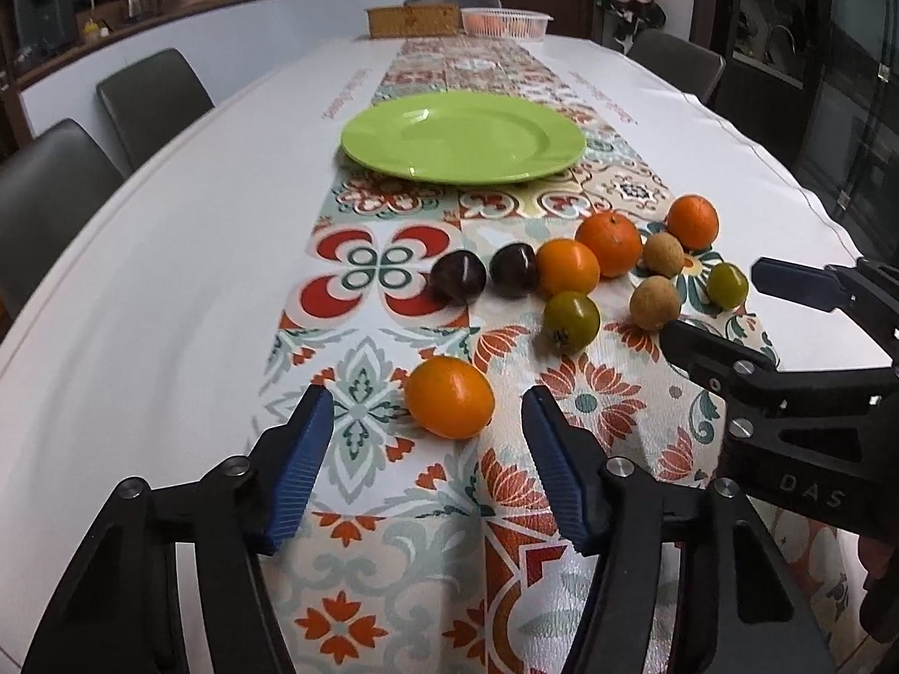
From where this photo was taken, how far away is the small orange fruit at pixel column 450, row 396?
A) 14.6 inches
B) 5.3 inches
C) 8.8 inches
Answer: B) 5.3 inches
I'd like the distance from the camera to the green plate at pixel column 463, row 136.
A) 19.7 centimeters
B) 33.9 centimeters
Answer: B) 33.9 centimeters
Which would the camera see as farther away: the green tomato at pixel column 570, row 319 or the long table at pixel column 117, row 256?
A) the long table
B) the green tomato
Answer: A) the long table
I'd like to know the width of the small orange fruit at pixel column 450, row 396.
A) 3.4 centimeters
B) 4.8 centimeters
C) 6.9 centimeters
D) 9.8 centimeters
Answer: A) 3.4 centimeters
